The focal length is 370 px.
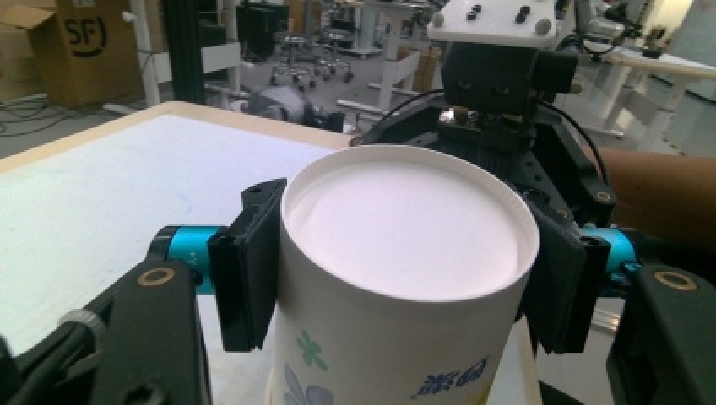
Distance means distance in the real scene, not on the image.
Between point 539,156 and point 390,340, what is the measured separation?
15.3 centimetres

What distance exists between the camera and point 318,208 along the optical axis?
0.299ft

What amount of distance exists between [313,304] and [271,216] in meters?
0.023

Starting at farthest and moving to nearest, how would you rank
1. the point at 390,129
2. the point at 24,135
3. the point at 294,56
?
the point at 294,56 → the point at 24,135 → the point at 390,129

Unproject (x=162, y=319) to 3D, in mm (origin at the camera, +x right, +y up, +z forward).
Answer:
(-30, -18, 57)

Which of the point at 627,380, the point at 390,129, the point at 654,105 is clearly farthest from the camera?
the point at 654,105

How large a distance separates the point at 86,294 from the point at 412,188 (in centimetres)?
26.5

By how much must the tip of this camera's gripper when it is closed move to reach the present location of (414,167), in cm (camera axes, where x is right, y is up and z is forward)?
(0.8, 1.8, 0.3)

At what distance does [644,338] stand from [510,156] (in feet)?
0.434

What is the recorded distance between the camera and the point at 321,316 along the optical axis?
0.077 metres

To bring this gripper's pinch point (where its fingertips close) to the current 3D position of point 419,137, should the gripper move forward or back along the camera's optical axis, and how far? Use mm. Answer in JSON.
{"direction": "forward", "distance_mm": 87}

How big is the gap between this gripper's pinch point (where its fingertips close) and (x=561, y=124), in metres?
0.128

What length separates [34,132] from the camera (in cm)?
182.0

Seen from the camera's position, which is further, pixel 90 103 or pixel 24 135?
pixel 90 103

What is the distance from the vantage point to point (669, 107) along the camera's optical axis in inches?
87.53

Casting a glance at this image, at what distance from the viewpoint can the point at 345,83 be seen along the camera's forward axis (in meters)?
3.441

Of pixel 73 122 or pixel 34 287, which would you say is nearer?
pixel 34 287

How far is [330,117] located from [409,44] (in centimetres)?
180.1

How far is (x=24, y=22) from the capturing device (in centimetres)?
186.5

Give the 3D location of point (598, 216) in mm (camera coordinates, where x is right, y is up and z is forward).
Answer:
(101, -6, 153)

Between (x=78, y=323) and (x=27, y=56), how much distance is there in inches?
118.26

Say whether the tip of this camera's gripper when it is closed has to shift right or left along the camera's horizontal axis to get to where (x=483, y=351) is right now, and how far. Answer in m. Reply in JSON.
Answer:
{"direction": "right", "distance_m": 0.018}

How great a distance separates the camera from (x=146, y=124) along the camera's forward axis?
1.718ft

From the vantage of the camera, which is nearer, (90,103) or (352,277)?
(352,277)

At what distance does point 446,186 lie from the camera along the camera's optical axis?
4.07 inches

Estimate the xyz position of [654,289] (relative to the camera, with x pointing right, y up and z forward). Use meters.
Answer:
(0.051, -0.015, 0.062)

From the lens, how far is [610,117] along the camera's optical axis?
3.007 metres
